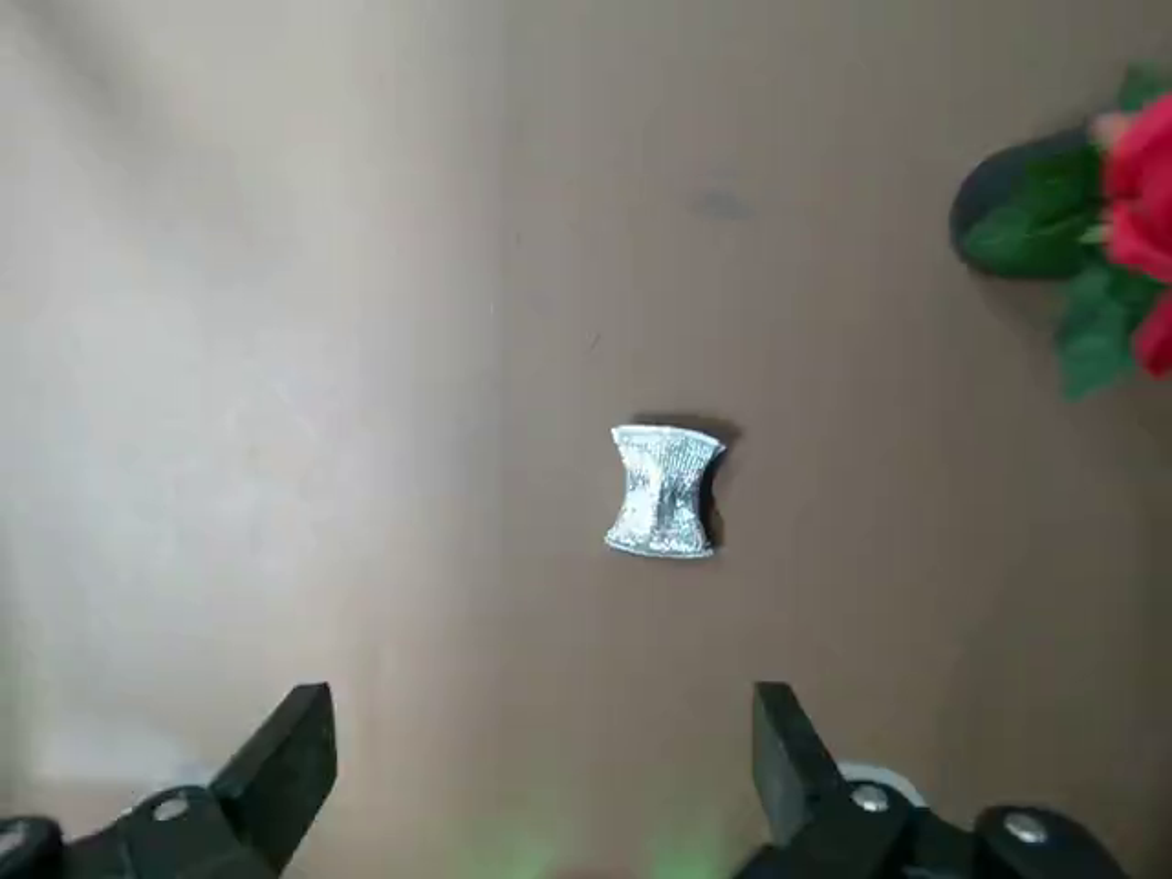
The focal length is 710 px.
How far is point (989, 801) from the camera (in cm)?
66.0
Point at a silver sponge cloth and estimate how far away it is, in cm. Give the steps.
Pixel: (665, 458)
Edges: (658, 555), (669, 427)
Size in pixels = √((669 - 658)² + (555 - 427)²) = 128 px
Actual size ≈ 11.4 cm
Depth = focal length · actual size / size in pixels = 710 · 11.4 / 128 = 63.2 cm
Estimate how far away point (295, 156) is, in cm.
59.2
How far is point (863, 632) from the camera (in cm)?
63.5
